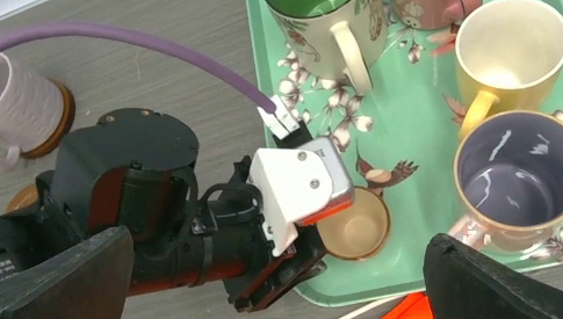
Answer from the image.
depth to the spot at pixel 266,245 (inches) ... 13
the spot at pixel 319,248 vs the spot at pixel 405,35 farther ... spot at pixel 405,35
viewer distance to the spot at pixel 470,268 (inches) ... 4
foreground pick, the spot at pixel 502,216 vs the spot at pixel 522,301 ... spot at pixel 522,301
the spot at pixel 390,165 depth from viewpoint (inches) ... 19
